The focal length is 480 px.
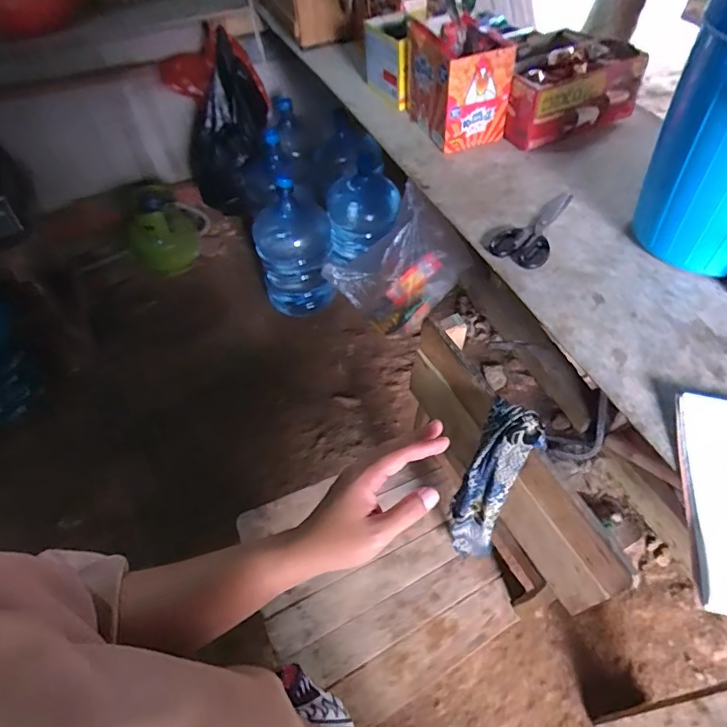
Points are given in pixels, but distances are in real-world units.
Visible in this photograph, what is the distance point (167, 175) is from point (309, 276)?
1032 mm

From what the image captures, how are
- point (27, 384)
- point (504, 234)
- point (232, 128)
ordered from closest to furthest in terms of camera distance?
point (504, 234), point (27, 384), point (232, 128)

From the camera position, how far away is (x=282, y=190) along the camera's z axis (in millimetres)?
1582

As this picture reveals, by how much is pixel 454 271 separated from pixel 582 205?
33.2cm

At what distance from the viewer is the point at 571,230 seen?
28.20 inches

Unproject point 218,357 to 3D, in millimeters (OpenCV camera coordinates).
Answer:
(-553, -25, 1820)

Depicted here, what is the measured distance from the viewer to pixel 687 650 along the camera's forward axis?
1101 millimetres

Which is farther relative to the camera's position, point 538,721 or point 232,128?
point 232,128

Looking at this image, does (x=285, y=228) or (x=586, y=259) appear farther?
(x=285, y=228)

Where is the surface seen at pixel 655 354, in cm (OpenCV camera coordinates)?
(34.7, -1.1, 56.7)

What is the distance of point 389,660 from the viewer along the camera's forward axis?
768mm

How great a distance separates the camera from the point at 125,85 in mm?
1859

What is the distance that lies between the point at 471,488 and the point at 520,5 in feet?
8.193

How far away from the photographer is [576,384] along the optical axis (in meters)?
1.398

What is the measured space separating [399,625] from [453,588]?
110mm

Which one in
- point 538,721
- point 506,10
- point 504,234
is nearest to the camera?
point 504,234

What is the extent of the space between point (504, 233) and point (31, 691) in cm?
72.1

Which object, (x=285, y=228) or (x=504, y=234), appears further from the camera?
(x=285, y=228)

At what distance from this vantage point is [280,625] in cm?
80.1

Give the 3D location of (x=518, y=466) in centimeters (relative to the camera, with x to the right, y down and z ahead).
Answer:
(18.6, 12.4, 57.6)

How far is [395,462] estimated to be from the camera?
0.378 metres

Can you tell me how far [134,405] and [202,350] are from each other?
1.039 feet

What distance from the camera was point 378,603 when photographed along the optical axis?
81.8 cm
